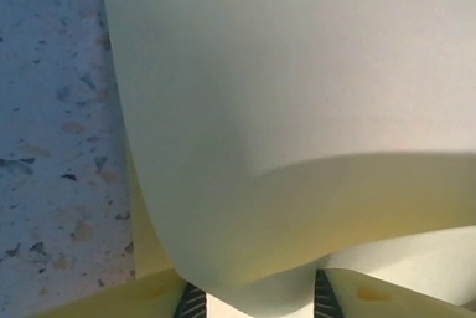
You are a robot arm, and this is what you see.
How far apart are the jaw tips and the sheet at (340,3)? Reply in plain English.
The gap from the gripper tips to the sheet at (340,3) is around 58 mm.
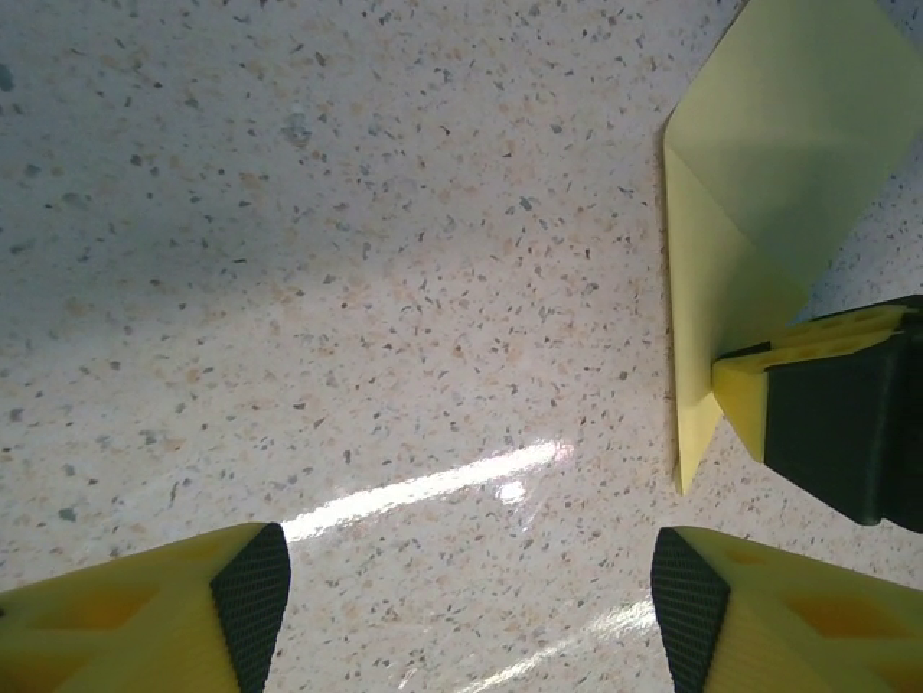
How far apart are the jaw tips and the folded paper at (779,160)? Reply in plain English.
The gap from the gripper tips to the folded paper at (779,160) is around 211 mm.
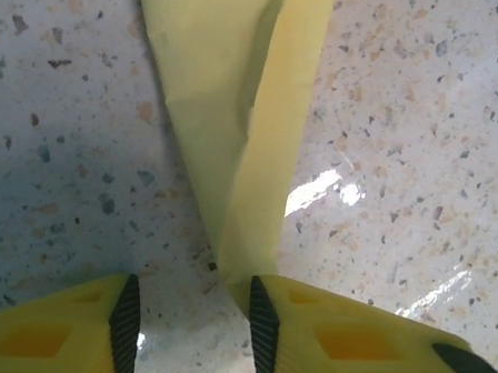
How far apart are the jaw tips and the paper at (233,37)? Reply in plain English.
The gap from the gripper tips to the paper at (233,37) is around 55 mm.
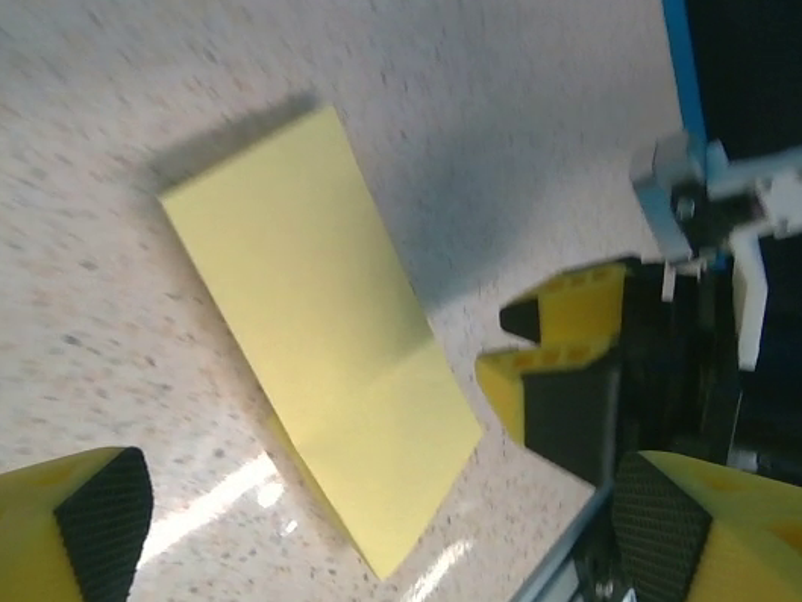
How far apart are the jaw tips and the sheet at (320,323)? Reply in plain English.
The gap from the gripper tips to the sheet at (320,323) is around 170 mm.
